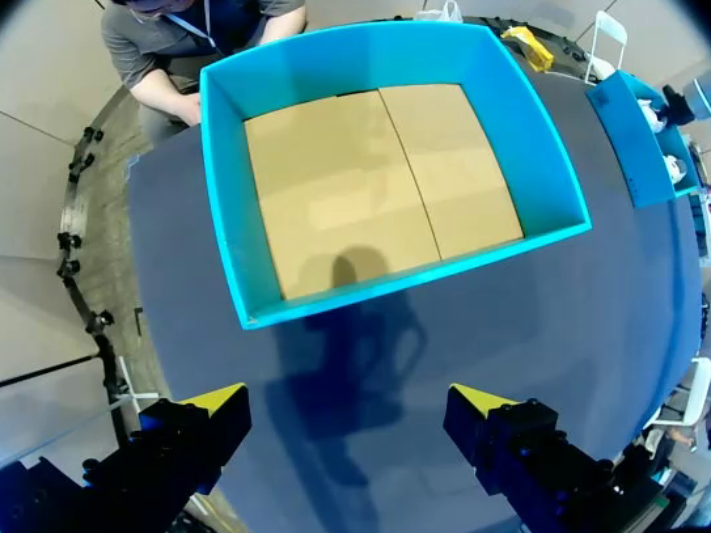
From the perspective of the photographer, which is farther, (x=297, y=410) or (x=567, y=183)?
(x=297, y=410)

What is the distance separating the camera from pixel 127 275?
42.42 inches

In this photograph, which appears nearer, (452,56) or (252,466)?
(452,56)

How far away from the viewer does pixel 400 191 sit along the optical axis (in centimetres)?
35.8

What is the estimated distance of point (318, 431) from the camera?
1.119 ft

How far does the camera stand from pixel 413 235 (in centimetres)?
35.6

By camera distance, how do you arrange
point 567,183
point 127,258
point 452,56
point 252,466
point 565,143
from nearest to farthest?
1. point 567,183
2. point 452,56
3. point 252,466
4. point 565,143
5. point 127,258

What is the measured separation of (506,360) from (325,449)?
300 millimetres

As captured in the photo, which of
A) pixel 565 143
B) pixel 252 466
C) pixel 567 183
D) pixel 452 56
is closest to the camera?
pixel 567 183

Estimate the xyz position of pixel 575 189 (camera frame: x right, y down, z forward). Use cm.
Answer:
(24.7, -9.1, 23.0)

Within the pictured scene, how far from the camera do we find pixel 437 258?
35.5 cm

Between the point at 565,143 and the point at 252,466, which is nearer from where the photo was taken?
the point at 252,466

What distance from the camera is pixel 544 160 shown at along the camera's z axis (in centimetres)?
26.7

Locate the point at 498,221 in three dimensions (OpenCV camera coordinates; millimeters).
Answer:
(206, -67, 360)

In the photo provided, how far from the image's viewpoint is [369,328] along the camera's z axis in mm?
351

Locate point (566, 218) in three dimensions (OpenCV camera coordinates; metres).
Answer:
(0.253, -0.063, 0.259)

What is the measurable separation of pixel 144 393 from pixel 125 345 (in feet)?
0.918

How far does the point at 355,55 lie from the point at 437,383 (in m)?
0.454

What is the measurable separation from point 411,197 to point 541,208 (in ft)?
0.593

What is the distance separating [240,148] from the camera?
31.6cm

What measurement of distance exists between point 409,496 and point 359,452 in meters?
0.139

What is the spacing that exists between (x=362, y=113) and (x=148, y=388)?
1531 mm

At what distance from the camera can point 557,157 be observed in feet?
0.794
